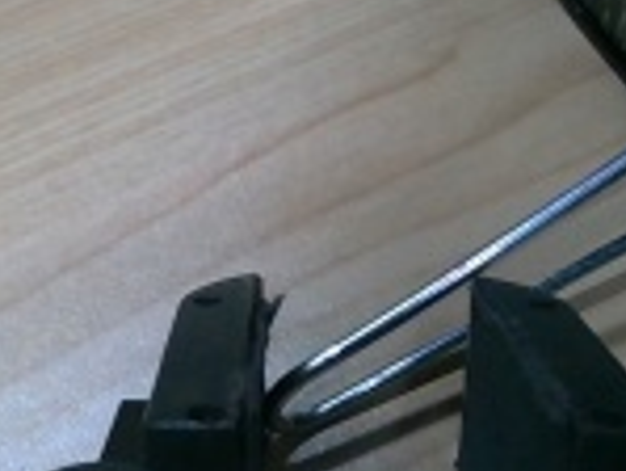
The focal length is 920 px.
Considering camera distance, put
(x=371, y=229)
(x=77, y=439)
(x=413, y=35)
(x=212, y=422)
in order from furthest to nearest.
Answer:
(x=413, y=35)
(x=371, y=229)
(x=77, y=439)
(x=212, y=422)

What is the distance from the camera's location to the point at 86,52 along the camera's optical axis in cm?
14.7

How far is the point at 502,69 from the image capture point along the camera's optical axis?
148mm

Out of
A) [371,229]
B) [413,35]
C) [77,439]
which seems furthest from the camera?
[413,35]

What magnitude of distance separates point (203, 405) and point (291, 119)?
7.3 cm

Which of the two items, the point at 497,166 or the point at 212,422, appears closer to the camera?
the point at 212,422

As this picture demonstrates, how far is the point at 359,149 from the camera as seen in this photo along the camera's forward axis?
0.14 meters

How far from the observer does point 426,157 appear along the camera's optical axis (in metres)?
0.14

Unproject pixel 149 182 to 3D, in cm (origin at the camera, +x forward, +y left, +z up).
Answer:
(13.2, 2.4, 0.7)

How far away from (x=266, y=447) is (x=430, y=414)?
0.02m

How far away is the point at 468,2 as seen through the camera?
157 millimetres

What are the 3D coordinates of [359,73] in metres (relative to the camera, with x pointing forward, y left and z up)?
(0.147, -0.007, 0.025)

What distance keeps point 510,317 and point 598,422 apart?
0.02 metres

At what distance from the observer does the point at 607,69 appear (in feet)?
0.49

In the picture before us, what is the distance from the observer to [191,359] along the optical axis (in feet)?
0.27

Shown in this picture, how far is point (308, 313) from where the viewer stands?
4.74 inches

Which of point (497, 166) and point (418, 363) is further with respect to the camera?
point (497, 166)

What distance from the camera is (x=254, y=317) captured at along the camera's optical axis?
0.299 feet

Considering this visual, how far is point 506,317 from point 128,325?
0.171 feet

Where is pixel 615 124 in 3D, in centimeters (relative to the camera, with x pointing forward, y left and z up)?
(14.2, -4.6, 1.7)

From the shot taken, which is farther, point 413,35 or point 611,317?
point 413,35

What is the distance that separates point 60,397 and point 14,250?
0.079 ft

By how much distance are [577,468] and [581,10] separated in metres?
0.10
